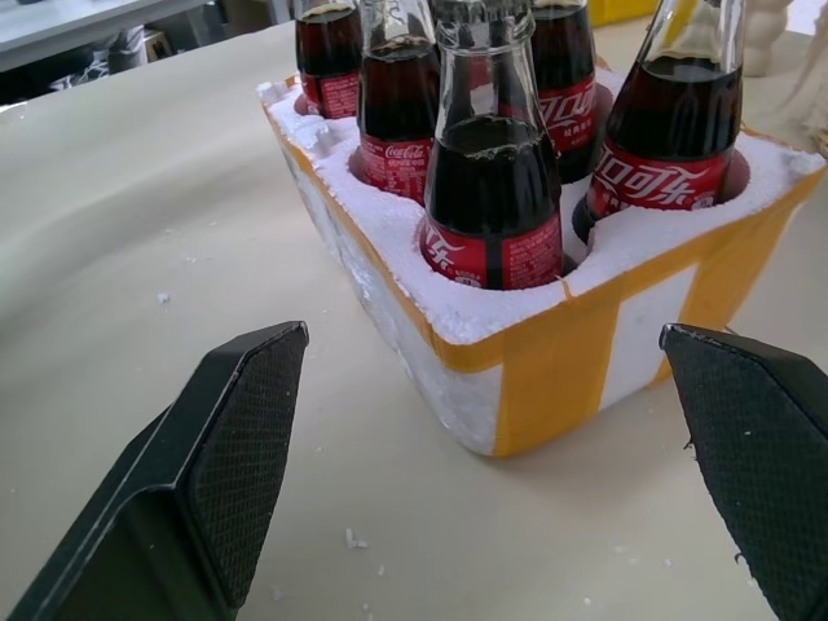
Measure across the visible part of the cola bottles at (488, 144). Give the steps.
True size ≈ 3.7 cm
Edges: (434, 144), (551, 144)
Apparent size = 551 − 434 = 117 px
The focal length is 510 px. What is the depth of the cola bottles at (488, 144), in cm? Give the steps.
Depth = focal length × true size / apparent size = 510 × 3.7 / 117 = 16.1 cm
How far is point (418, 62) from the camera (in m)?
0.207
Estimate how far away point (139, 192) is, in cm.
45.8
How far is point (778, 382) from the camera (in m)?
0.070
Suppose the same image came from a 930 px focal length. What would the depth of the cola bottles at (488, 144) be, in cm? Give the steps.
Depth = focal length × true size / apparent size = 930 × 3.7 / 117 = 29.4 cm
